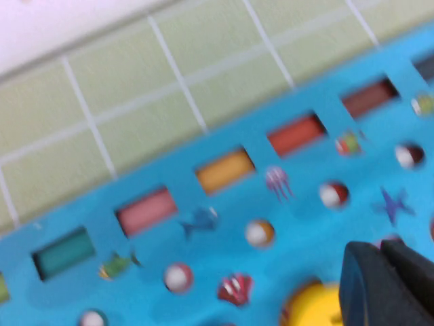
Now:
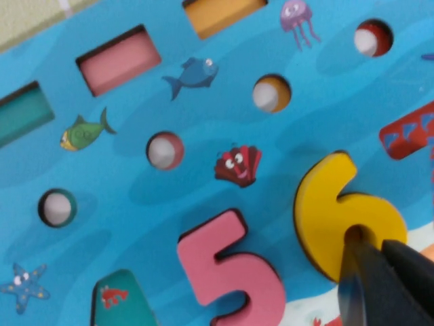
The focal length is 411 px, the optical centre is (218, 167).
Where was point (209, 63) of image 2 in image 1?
[213, 212]
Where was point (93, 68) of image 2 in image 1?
[127, 215]
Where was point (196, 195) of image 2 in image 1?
[203, 316]
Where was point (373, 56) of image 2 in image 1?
[335, 205]
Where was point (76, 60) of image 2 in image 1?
[114, 209]
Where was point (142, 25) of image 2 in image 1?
[163, 184]
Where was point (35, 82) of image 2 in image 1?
[82, 227]
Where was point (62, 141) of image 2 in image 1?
[99, 271]
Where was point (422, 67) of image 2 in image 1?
[372, 215]
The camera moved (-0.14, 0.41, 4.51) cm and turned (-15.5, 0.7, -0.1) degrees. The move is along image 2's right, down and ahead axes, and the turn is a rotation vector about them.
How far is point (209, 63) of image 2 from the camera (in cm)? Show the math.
Same point in image 1: (213, 212)
Lens distortion: small
With the camera's turn undone = (213, 212) rotated by (15.5, -0.7, 0.1) degrees = (208, 100)
Parallax in y = 100 - 63 = 37 px
Pixels from centre = 100 - 167 = -67 px
Depth = (focal length · move down - pixels from centre · move ahead) / parallax = (411 · 0.41 - (-67) · 4.51) / 37 = (168.51 - (-302.17)) / 37 = 470.68 / 37 = 12.7 cm
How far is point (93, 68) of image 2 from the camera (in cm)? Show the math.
Same point in image 1: (127, 215)
Lens distortion: small
With the camera's turn undone = (127, 215) rotated by (15.5, -0.7, 0.1) degrees = (121, 103)
Parallax in y = 103 - 68 = 35 px
Pixels from centre = 103 - 167 = -64 px
Depth = (focal length · move down - pixels from centre · move ahead) / parallax = (411 · 0.41 - (-64) · 4.51) / 35 = (168.51 - (-288.64)) / 35 = 457.15 / 35 = 13.1 cm
